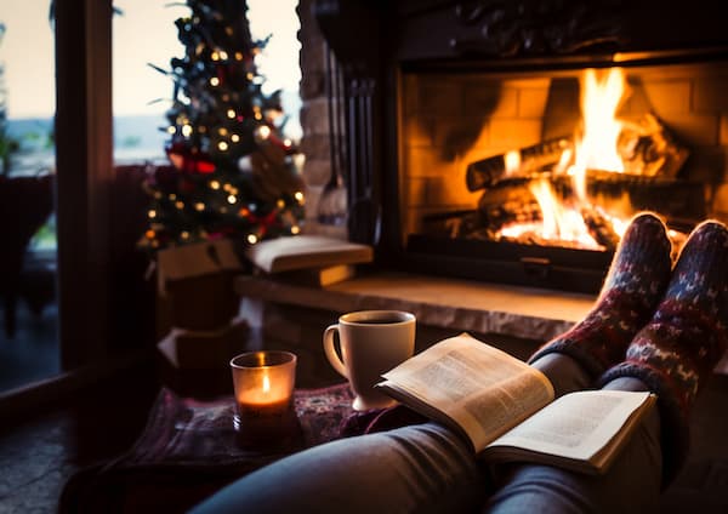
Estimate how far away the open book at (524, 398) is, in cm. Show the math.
Edges: (384, 373), (619, 449)
Physical span: about 27.8 cm
Span in pixels = sqrt((619 - 384)^2 + (449 - 373)^2) = 247 px
Focal length: about 800 px
Distance from the camera = focal length * physical span / span in pixels = 800 * 27.8 / 247 = 90.0 cm
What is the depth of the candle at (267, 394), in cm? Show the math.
Edges: (263, 350), (263, 438)
Physical span: about 10.4 cm
Span in pixels = 438 - 350 = 88 px
Distance from the camera = focal length * physical span / span in pixels = 800 * 10.4 / 88 = 94.5 cm
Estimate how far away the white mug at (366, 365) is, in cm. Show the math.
Edges: (369, 310), (369, 410)
Physical span: about 12.8 cm
Span in pixels = 410 - 310 = 100 px
Distance from the camera = focal length * physical span / span in pixels = 800 * 12.8 / 100 = 102.4 cm
